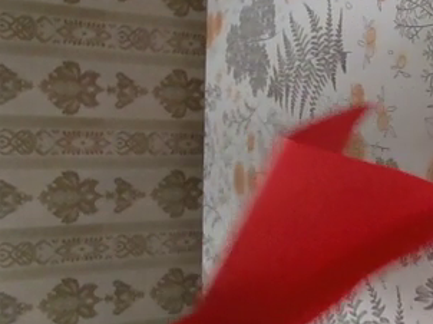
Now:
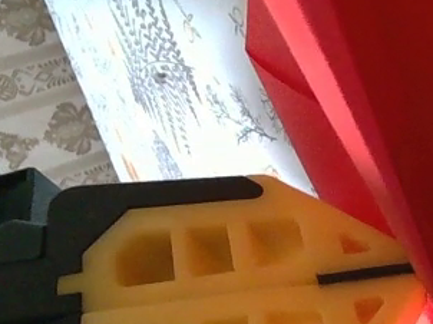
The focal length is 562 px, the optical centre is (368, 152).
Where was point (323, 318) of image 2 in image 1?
out of view
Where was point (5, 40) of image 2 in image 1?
[154, 209]
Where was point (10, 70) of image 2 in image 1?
[148, 233]
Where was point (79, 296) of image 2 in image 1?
out of view
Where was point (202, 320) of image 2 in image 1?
out of view
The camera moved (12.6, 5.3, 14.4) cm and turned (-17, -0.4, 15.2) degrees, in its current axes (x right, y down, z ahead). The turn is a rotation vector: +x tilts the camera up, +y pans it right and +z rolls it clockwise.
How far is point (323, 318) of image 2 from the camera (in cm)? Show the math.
In image 1: out of view, so can't triangulate
Depth ≈ 10.1 cm
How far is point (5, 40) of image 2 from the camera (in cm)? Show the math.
In image 1: (154, 209)
Lens distortion: too large to triangulate
Depth ≈ 64.0 cm
